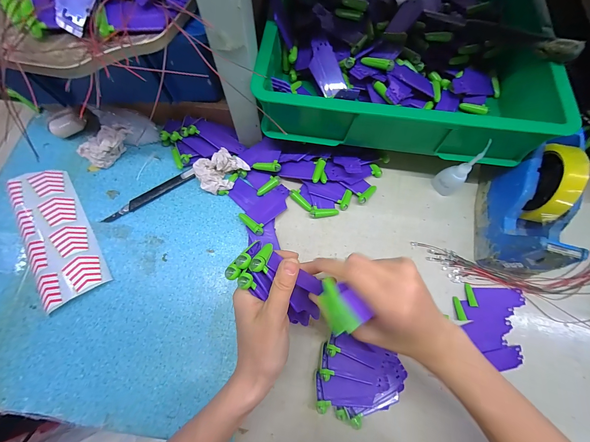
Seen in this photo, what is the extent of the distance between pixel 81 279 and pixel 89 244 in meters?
0.05

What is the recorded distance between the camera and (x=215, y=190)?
1.243ft

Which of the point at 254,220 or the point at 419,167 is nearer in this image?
the point at 254,220

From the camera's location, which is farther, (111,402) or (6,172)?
(6,172)

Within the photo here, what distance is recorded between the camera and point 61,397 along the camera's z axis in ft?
0.99

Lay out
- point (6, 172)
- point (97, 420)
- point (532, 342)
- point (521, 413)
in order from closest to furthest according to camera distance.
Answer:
point (521, 413) < point (97, 420) < point (532, 342) < point (6, 172)

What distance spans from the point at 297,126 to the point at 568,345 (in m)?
0.46

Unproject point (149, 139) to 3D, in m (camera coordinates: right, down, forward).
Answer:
(-0.244, -0.137, 0.415)

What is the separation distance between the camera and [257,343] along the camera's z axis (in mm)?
208

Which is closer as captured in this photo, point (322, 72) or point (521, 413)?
point (521, 413)

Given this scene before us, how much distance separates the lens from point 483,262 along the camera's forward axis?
0.35 metres

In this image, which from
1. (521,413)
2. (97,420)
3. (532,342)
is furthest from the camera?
(532,342)

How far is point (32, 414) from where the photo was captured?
29.5cm

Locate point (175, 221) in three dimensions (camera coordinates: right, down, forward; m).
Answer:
(-0.182, 0.001, 0.378)

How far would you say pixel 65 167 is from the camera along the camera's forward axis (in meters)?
0.41

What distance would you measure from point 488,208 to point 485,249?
63 mm

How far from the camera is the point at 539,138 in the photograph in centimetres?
29.4

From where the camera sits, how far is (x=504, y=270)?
1.138 feet

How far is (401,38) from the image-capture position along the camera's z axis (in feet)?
1.19

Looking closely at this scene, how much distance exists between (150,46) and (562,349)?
61.6cm

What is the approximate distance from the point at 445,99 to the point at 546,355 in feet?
1.22

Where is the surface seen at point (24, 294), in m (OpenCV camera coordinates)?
(-0.368, 0.099, 0.337)

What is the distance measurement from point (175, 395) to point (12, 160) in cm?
45.2
